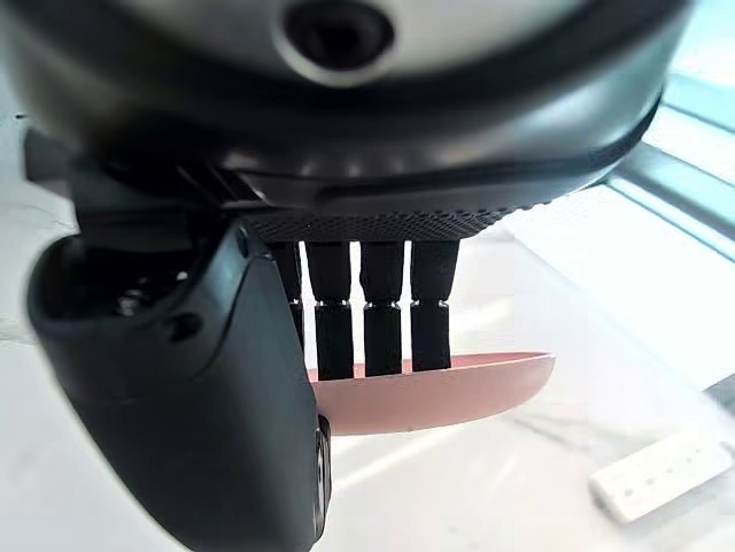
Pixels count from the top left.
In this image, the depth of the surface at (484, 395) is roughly 13.3 cm.
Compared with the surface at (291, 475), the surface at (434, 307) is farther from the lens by 6.2 cm.
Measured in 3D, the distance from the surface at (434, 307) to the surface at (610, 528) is 47.4 cm.
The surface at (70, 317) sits 4.6 cm from the camera.
